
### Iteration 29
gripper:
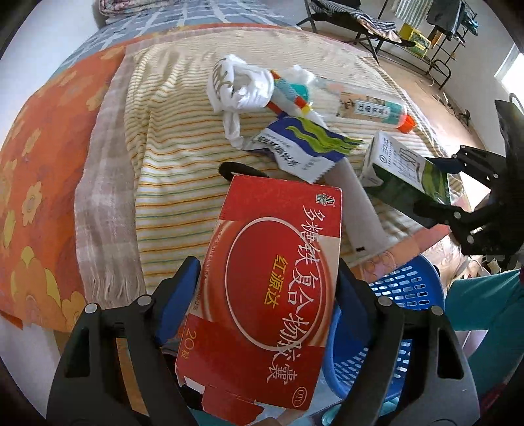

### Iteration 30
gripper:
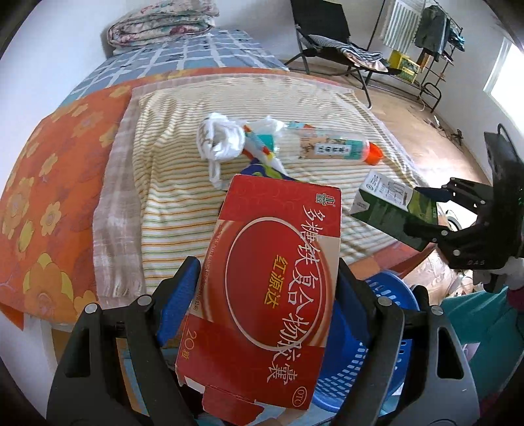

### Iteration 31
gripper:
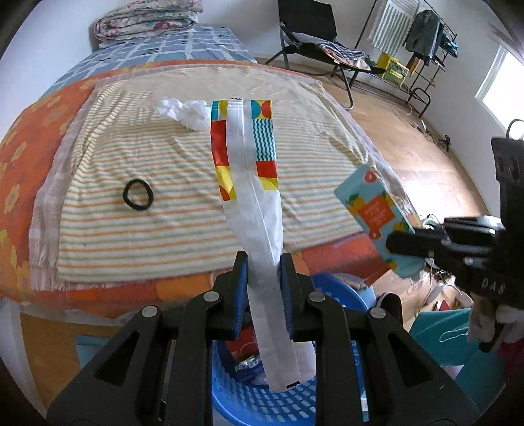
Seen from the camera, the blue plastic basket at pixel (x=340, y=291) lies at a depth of 27 cm.
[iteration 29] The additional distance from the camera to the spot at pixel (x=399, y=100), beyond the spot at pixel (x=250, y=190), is 8 cm.
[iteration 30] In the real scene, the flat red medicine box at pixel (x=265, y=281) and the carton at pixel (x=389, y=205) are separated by 16 cm, point to point.
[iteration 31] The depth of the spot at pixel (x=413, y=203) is 85 cm.
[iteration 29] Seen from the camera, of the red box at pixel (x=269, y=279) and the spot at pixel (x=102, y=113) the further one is the spot at pixel (x=102, y=113).
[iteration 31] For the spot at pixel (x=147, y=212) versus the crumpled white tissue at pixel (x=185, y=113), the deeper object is the crumpled white tissue at pixel (x=185, y=113).
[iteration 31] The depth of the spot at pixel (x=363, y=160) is 35 cm.
